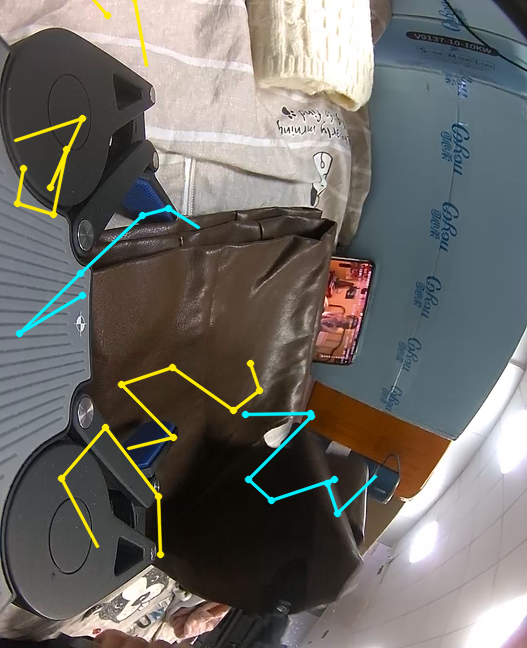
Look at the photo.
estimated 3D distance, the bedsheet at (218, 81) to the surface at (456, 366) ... 37.3 cm
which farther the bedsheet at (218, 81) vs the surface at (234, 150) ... the surface at (234, 150)
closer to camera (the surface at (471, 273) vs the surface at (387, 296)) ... the surface at (471, 273)
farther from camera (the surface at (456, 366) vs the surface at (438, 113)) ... the surface at (456, 366)
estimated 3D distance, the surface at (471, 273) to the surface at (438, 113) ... 16.7 cm
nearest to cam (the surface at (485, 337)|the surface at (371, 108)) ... the surface at (371, 108)
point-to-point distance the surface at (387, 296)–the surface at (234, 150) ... 25.0 cm
